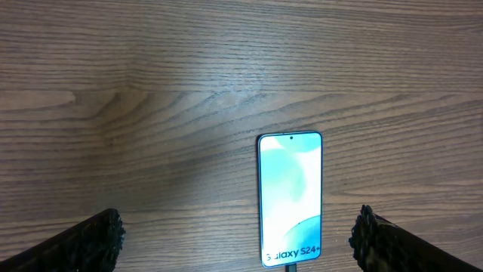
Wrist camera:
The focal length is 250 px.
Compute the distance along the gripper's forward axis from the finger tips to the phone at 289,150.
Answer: Around 16.6 cm to go.
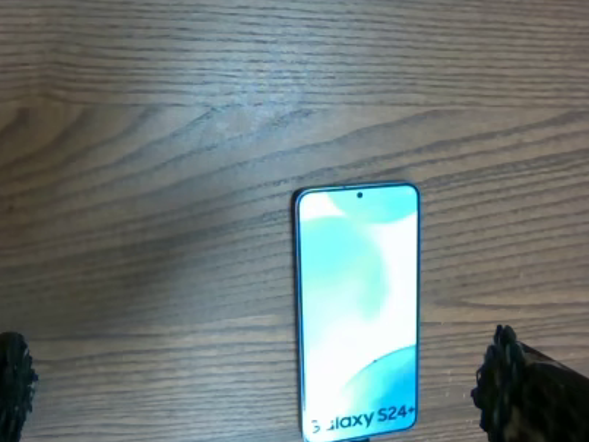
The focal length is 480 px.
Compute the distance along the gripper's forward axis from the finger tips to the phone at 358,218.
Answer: Around 16.6 cm to go.
